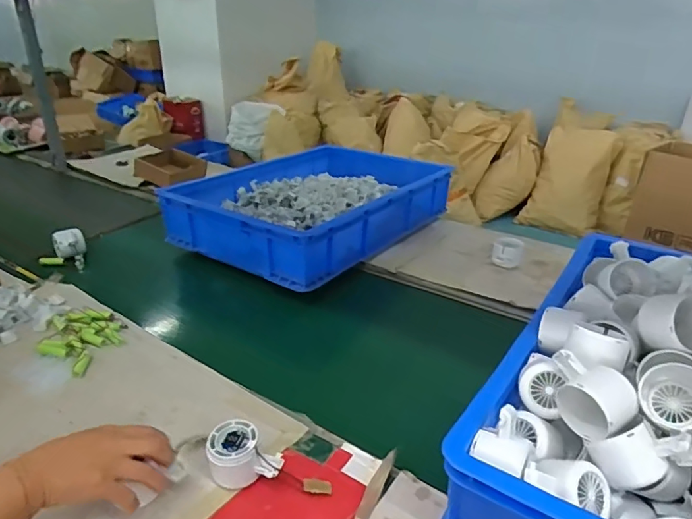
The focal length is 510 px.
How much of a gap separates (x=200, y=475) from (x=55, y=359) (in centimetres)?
34.4

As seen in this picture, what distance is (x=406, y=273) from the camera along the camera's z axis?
3.368 ft

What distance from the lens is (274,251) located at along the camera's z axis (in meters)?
0.909

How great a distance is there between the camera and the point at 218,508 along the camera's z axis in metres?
0.548

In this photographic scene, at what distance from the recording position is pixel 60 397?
2.311ft

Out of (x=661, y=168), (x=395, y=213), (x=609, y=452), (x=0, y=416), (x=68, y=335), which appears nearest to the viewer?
(x=609, y=452)

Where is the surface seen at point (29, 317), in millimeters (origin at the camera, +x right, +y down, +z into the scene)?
(-523, 95, 851)

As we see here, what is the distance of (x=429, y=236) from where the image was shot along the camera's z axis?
3.824 feet

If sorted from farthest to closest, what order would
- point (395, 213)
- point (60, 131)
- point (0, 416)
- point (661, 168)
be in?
point (661, 168) → point (60, 131) → point (395, 213) → point (0, 416)

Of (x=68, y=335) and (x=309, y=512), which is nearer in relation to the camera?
(x=309, y=512)

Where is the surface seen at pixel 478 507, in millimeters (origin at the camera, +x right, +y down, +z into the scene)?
(124, 232, 482)

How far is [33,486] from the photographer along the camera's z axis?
0.458m

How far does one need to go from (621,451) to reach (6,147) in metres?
1.800

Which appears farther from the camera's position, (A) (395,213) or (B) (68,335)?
(A) (395,213)

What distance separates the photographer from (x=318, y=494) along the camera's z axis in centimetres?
55.5

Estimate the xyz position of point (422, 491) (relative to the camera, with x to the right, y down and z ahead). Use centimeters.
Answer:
(8.4, 25.5, 56.5)

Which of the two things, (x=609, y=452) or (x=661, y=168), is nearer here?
(x=609, y=452)

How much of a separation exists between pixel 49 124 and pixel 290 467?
54.68 inches

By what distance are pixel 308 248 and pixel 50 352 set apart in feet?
1.401

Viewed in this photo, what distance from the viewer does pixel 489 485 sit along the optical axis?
1.473ft

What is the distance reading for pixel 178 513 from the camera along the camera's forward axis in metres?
0.539

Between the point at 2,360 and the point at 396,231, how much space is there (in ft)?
2.477

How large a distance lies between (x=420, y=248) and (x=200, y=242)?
1.516 ft
